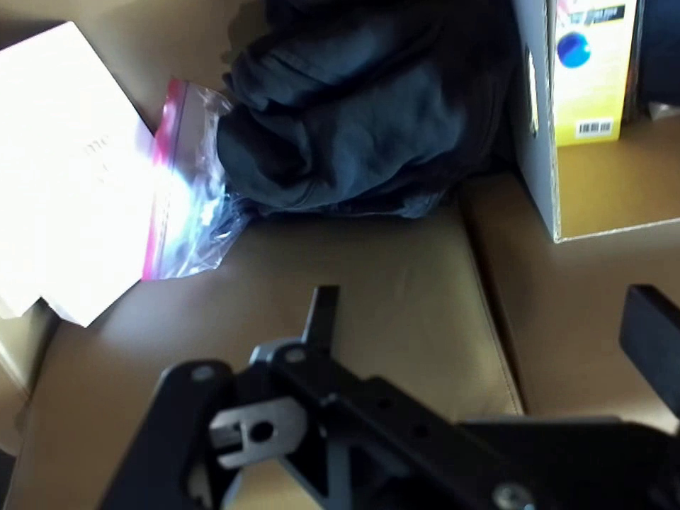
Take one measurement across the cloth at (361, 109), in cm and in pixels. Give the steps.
Real span ~ 34.9 cm
Edge pixels: (232, 109), (501, 109)
Span in the image = 501 - 232 = 269 px
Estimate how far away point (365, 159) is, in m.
0.633
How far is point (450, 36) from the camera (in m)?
0.583
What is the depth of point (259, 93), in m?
0.610
